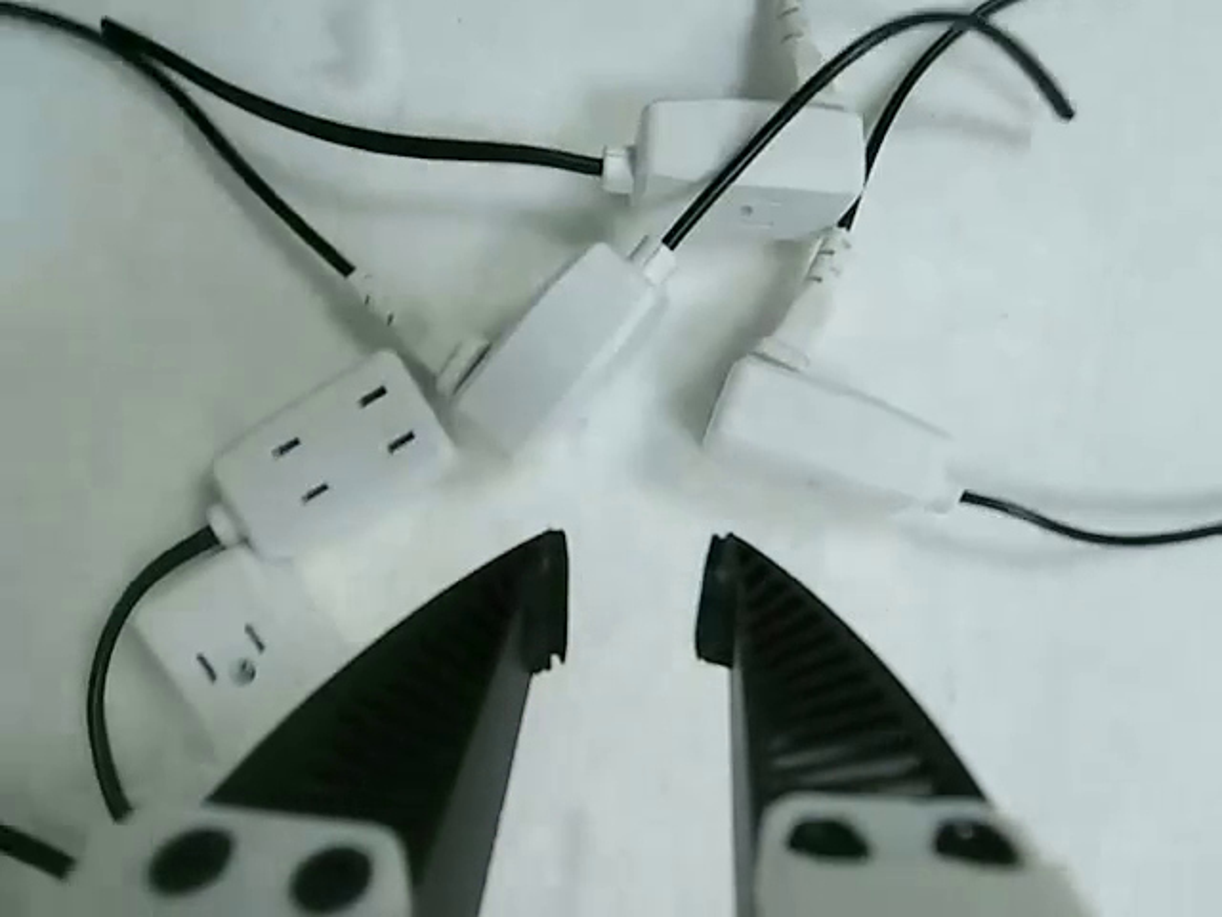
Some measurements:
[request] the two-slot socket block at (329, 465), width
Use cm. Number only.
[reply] 3.2
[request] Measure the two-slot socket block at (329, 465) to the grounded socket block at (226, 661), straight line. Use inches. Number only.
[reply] 1.9
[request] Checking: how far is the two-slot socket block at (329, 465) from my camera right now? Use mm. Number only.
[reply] 205
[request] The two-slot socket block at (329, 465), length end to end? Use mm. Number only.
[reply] 52
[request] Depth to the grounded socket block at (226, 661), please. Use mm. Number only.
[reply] 187
